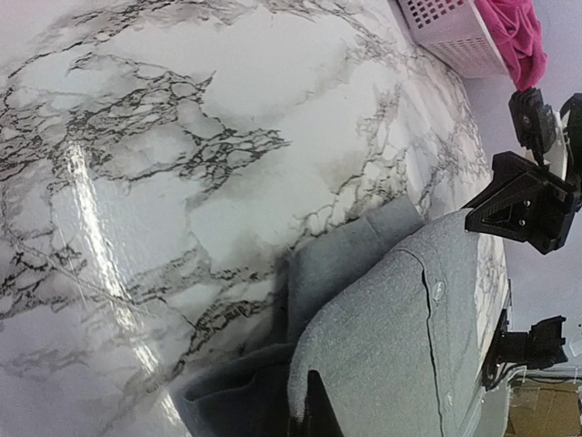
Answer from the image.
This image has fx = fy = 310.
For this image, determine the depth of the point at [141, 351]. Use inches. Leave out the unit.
4
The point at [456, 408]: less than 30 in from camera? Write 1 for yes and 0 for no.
1
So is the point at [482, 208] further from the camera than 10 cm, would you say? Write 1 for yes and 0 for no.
1
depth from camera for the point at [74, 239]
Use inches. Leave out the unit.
4
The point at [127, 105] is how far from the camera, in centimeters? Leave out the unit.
11
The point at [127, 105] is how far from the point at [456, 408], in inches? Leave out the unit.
17
